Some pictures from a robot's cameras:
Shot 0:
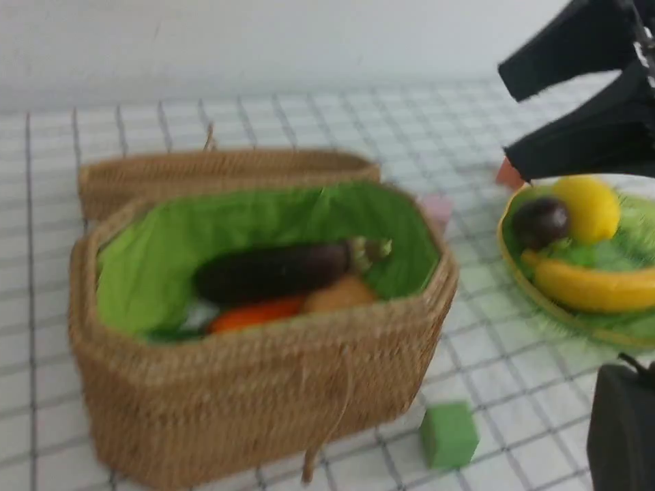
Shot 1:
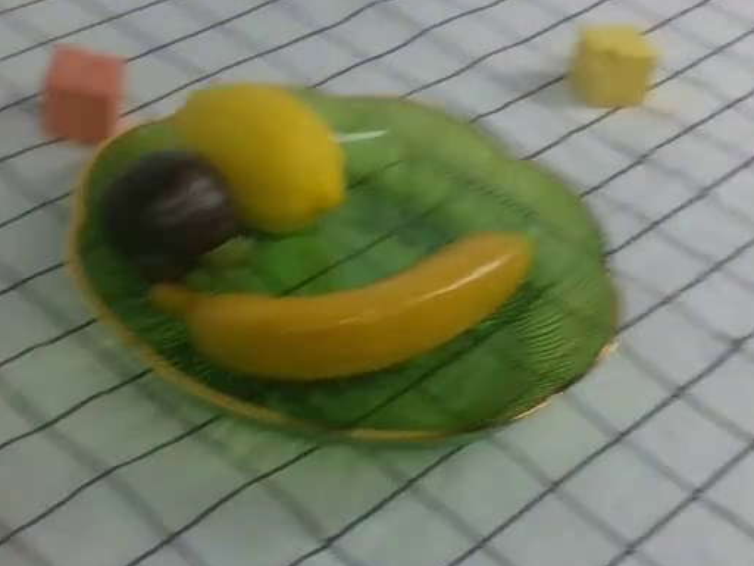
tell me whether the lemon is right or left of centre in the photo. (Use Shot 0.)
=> right
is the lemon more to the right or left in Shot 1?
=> left
